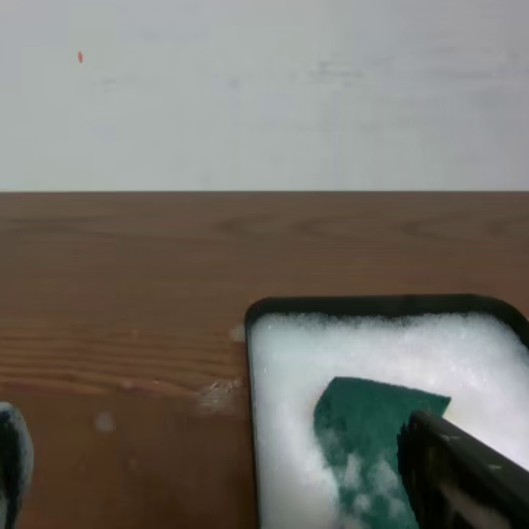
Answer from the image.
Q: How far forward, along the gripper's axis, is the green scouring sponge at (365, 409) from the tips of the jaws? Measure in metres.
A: About 0.131m along the axis.
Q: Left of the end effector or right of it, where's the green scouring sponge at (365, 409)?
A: Going by the photo, right.
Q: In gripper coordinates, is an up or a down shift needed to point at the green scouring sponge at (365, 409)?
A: You'd move down.
